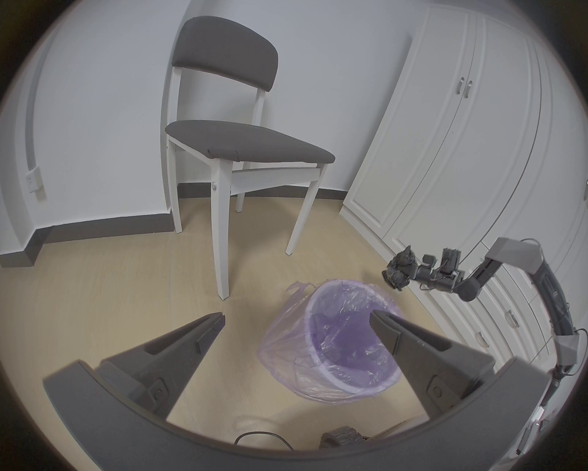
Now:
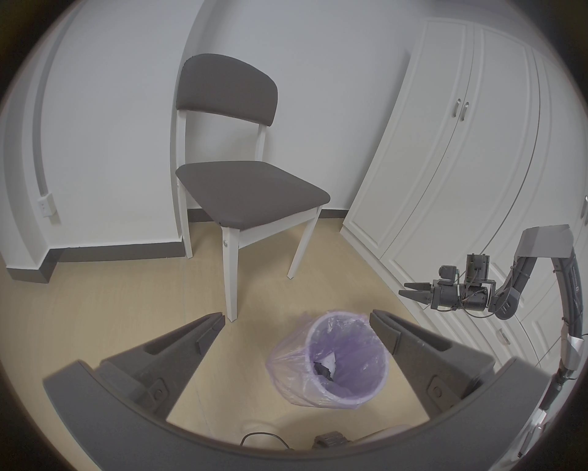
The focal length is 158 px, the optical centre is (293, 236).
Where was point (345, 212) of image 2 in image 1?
[345, 192]
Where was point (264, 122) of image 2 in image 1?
[262, 86]
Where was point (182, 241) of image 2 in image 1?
[170, 213]
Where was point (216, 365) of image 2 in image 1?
hidden
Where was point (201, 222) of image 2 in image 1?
[193, 198]
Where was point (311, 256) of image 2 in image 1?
[311, 234]
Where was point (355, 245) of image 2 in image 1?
[356, 225]
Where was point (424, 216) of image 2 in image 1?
[429, 192]
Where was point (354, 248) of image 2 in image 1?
[355, 229]
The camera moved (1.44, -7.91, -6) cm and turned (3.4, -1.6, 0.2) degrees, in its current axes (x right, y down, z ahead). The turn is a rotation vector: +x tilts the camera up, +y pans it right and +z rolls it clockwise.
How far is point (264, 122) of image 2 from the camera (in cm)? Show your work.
Same point in image 1: (262, 86)
Lens distortion: too large to triangulate
Depth by eye ≈ 54.7 cm
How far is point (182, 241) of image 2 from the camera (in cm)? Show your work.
Same point in image 1: (170, 213)
Lens distortion: too large to triangulate
Depth by eye ≈ 60.6 cm
